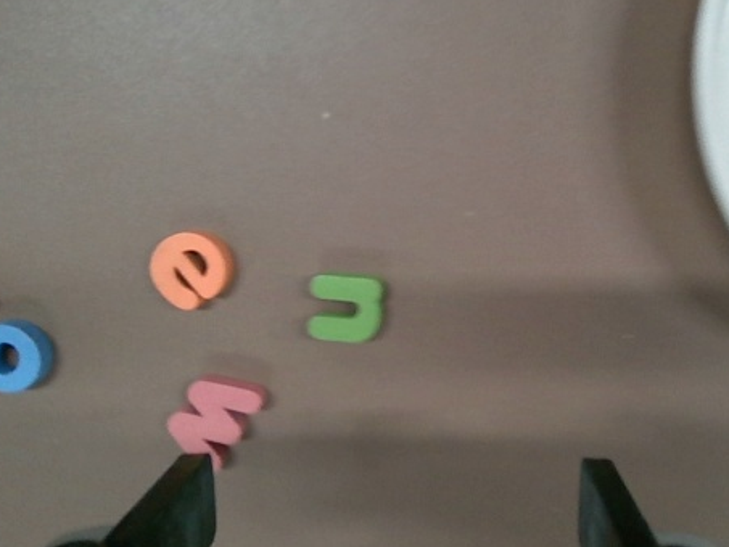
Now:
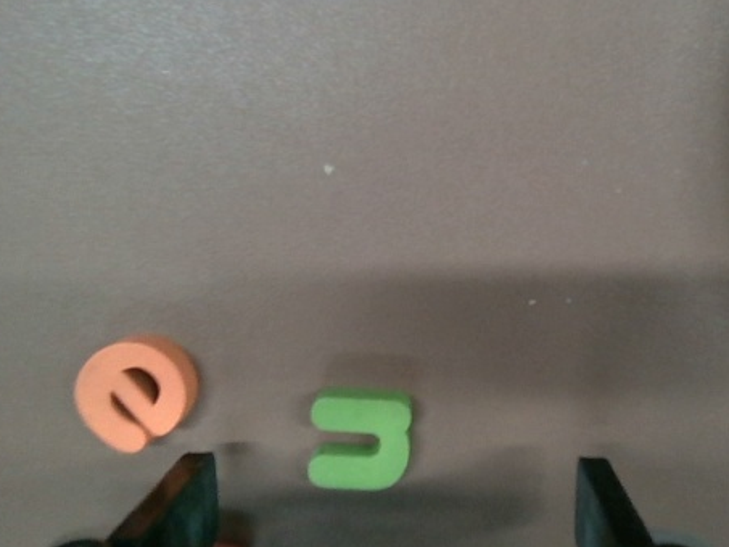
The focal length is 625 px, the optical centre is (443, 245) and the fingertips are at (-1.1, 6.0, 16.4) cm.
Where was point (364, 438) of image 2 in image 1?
[348, 305]
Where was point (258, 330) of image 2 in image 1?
[275, 228]
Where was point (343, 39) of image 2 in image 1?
[337, 23]
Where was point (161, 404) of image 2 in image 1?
[208, 277]
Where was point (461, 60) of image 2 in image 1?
[420, 39]
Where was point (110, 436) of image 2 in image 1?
[173, 298]
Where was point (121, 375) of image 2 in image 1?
[181, 255]
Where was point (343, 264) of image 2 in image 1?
[335, 183]
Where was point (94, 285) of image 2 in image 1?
[163, 193]
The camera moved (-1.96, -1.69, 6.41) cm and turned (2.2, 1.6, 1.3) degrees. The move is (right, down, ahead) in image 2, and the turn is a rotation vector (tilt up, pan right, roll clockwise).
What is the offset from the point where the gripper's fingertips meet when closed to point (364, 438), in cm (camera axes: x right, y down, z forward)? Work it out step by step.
Same point in image 1: (348, 305)
Lens distortion: small
Without the rotation = (348, 305) rotated by (-2.2, -1.6, -1.3) degrees = (331, 332)
Parallax in y = 332 − 438 = -106 px
Pixels from centre = 332 − 245 = 87 px
Depth = (focal length × move down − pixels from centre × move ahead) ÷ parallax = (625 × (-1.69) − 87 × 6.41) ÷ (-106) = (-1056.25 − 557.67) ÷ (-106) = -1613.92 ÷ (-106) = 15.2 cm
Right of the camera = (x − centre x) × depth ÷ focal length = (364 − 443) × 15.2 ÷ 625 = -1.9 cm
Down from the camera = (y − centre y) × depth ÷ focal length = (438 − 245) × 15.2 ÷ 625 = 4.7 cm
From the fingertips = (right, down, depth) − fingertips = (-1.9, 4.7, 15.2) − (-1.1, 6.0, 16.4) = (-0.8, -1.3, -1.2) cm
Would closing now pinch that exact spot? maybe
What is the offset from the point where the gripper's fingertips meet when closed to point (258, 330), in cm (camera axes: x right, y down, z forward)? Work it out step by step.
Same point in image 1: (275, 228)
Lens distortion: small
Without the rotation = (275, 228) rotated by (-2.2, -1.6, -1.3) degrees = (256, 256)
Parallax in y = 256 − 330 = -74 px
Pixels from centre = 256 − 245 = 11 px
Depth = (focal length × move down − pixels from centre × move ahead) ÷ parallax = (625 × (-1.69) − 11 × 6.41) ÷ (-74) = (-1056.25 − 70.51) ÷ (-74) = -1126.76 ÷ (-74) = 15.2 cm
Right of the camera = (x − centre x) × depth ÷ focal length = (258 − 443) × 15.2 ÷ 625 = -4.5 cm
Down from the camera = (y − centre y) × depth ÷ focal length = (330 − 245) × 15.2 ÷ 625 = 2.1 cm
From the fingertips = (right, down, depth) − fingertips = (-4.5, 2.1, 15.2) − (-1.1, 6.0, 16.4) = (-3.4, -3.9, -1.2) cm
Would closing now pinch that exact spot? no
